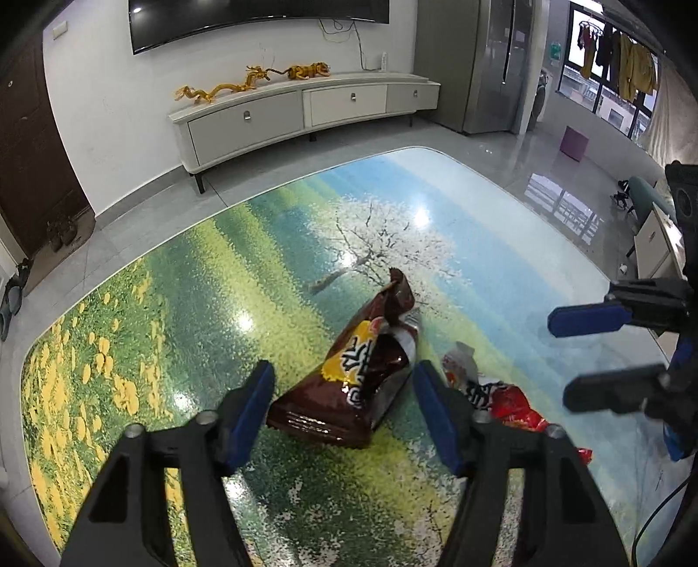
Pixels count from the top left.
Judging from the image, how far is the white TV cabinet near <301, 113> from the crumpled brown snack bag near <362, 371>?
Answer:
1.440m
When you look at this picture and think about how far things are from the camera, which would you say is nearer, the crumpled brown snack bag near <362, 371> or the white TV cabinet near <301, 113>?
Answer:
the crumpled brown snack bag
Pixel <499, 382> is how far from the camera?
Answer:
0.119m
Figure out the depth difference between pixel <308, 136> and the closer pixel <431, 512>
Answer:
1.361m
What's the depth of pixel <379, 100> in this frame?
Answer:
1.355m
From this vantage point, how far off is the glossy table near <183, 305>?
Answer:
0.163m
